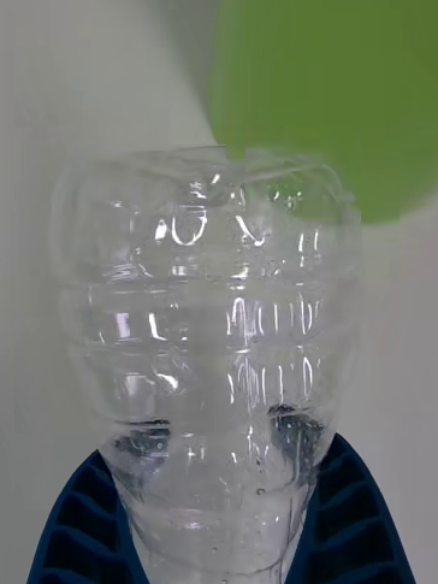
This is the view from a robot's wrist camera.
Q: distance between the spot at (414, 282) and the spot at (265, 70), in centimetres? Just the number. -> 13.0
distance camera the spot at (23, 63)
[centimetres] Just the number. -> 25.5
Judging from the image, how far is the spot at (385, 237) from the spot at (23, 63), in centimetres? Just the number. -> 21.8
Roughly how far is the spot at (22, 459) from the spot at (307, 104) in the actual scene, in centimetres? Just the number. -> 19.0
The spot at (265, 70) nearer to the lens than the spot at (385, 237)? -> yes
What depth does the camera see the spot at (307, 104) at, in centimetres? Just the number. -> 18.6
